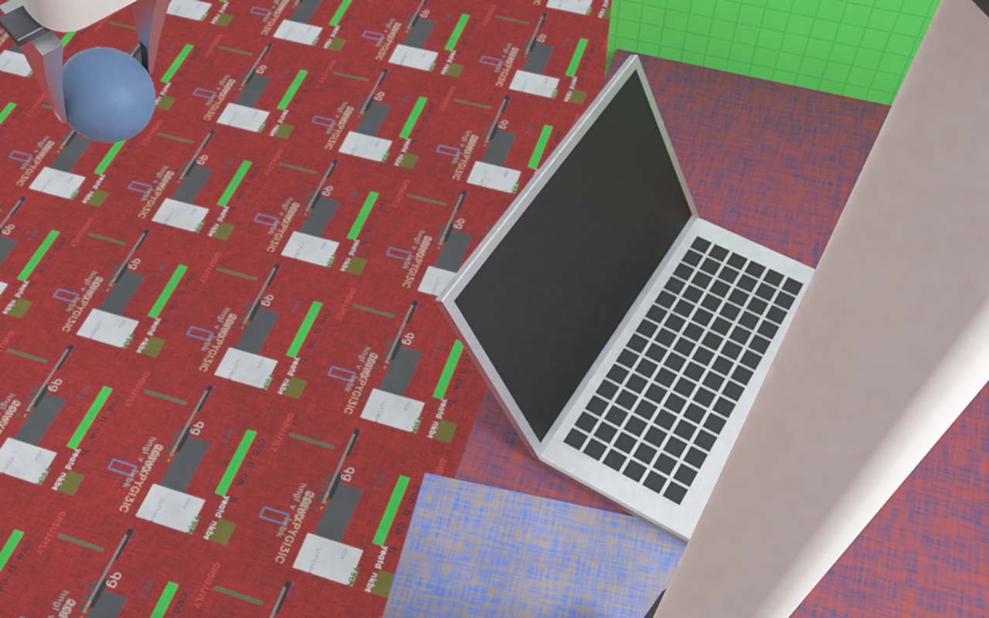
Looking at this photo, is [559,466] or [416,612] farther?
[559,466]

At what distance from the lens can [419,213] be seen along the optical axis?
2067 millimetres

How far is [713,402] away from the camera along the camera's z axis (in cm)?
89.7

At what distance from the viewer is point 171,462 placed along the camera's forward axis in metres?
1.764

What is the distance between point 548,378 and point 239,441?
1055mm

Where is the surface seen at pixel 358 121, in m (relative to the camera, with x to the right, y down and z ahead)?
(-0.294, -0.406, 2.215)

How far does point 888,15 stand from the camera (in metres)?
1.030

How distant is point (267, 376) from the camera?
1.857 metres

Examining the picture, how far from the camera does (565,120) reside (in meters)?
2.207

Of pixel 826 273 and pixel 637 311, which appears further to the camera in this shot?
pixel 637 311

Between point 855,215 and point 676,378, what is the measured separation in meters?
0.650

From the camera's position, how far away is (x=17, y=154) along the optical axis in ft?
7.136

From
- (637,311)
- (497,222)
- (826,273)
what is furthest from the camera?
(637,311)

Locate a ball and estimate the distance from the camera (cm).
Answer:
[107,94], 59.4 cm

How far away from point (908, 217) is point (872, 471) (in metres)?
0.119

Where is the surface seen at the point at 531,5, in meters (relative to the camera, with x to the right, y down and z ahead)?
(0.089, -0.718, 2.420)

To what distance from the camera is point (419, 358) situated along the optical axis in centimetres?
187.5

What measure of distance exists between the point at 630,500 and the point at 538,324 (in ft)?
0.539
